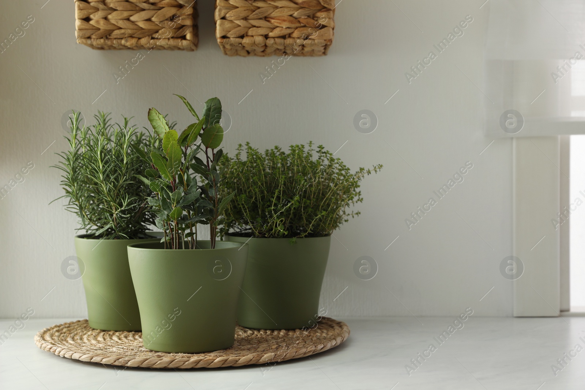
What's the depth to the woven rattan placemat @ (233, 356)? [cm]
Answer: 81cm
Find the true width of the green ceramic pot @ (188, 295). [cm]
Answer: 13cm
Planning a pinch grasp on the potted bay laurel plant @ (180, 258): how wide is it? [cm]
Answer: 13cm
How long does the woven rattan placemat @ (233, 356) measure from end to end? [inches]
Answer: 14in
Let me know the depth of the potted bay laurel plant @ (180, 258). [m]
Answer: 0.81m
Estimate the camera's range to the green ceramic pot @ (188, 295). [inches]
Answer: 32in
